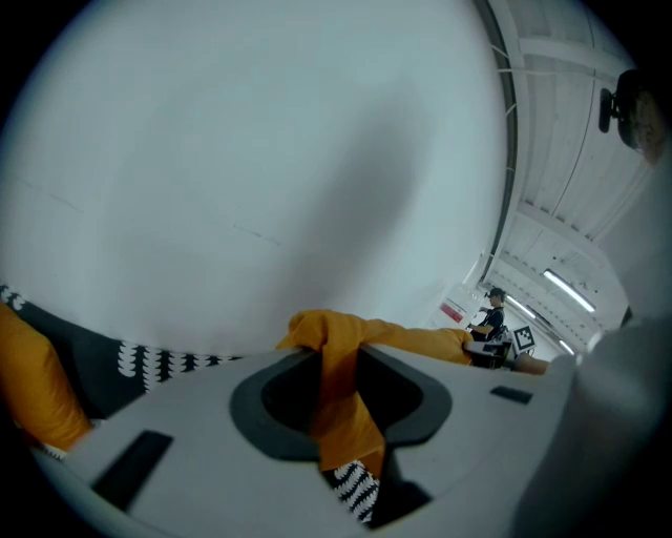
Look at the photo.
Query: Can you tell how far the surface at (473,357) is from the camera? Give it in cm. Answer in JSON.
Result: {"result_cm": 30.2}
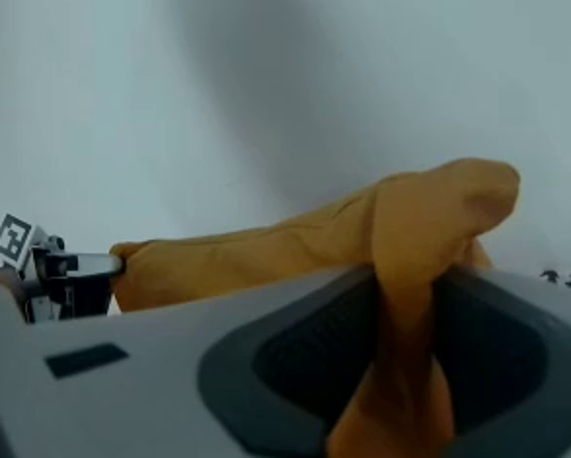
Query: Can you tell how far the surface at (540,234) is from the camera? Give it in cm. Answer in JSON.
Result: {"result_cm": 38.3}
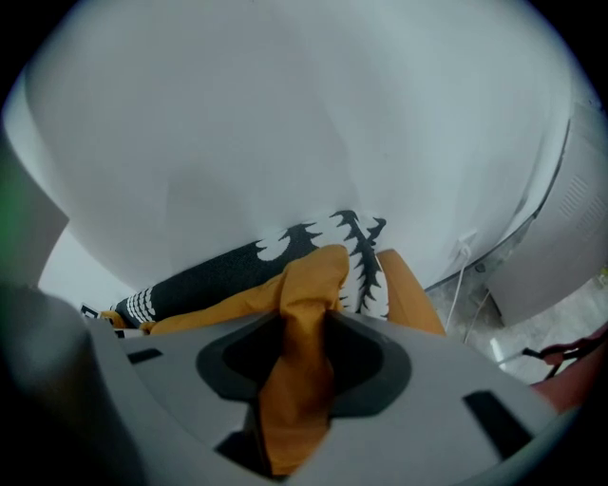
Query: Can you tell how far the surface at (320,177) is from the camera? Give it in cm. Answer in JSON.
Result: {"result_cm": 14.7}
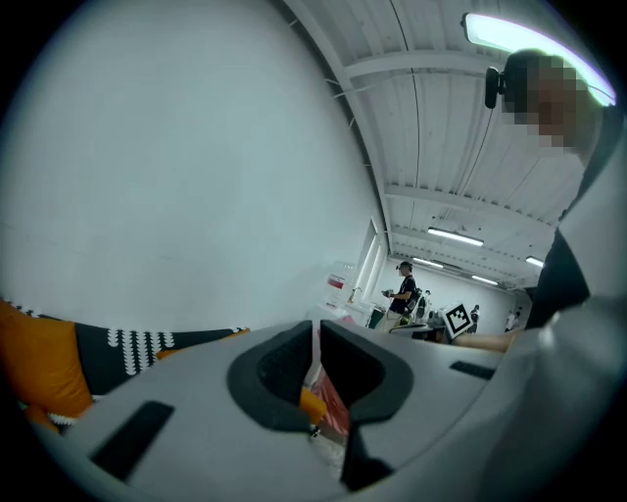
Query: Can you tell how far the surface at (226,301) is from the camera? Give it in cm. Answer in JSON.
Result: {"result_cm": 73.9}
